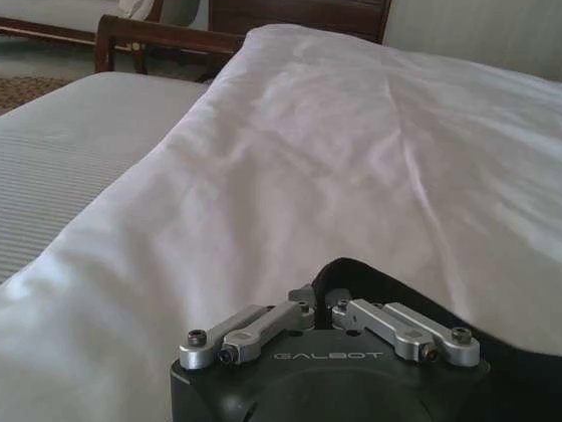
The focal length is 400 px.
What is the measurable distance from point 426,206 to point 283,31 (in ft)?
3.123

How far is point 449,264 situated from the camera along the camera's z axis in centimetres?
28.8

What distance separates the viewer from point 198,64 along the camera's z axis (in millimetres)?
3046

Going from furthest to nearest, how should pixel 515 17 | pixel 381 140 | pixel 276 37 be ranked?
pixel 515 17, pixel 276 37, pixel 381 140

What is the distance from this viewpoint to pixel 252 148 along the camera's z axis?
1.497 feet

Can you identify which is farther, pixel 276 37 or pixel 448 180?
pixel 276 37

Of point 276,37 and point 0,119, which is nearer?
point 0,119

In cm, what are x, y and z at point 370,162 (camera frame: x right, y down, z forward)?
(10.3, -5.6, 44.8)

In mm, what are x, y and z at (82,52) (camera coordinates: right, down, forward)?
(-1514, -1210, 3042)

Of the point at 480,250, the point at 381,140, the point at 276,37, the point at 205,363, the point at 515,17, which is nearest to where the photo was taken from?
the point at 205,363

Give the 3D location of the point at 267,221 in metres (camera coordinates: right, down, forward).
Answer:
(-0.011, 0.009, 0.326)

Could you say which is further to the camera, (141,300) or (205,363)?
(141,300)

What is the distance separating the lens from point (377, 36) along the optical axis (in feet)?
8.259

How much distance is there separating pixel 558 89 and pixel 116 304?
1174mm

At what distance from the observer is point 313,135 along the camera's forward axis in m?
0.509

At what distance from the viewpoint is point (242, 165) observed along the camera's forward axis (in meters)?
0.410

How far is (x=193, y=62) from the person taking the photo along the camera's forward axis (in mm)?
3038

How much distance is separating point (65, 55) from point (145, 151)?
2717mm

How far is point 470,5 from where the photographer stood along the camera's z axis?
9.034ft

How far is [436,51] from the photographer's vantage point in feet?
9.644

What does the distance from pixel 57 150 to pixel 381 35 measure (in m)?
2.307

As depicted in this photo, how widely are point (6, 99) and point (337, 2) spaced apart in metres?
1.958

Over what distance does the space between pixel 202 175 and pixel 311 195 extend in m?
0.105
